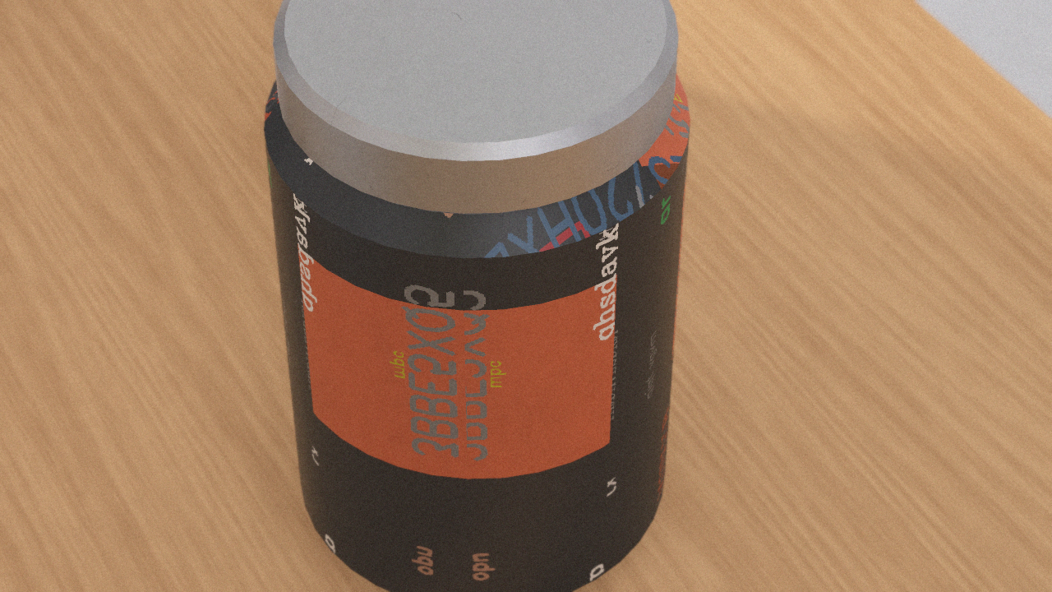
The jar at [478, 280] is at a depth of 35.5 centimetres.
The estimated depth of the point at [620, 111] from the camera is 34.9 centimetres.
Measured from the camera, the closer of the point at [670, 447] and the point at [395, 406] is the point at [395, 406].
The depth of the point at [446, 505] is 39.5 centimetres.
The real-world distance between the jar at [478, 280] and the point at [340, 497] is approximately 7.2 centimetres.
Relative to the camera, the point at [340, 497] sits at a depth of 40.9 centimetres.
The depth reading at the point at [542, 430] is 38.3 centimetres.
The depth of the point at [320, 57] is 35.7 centimetres.
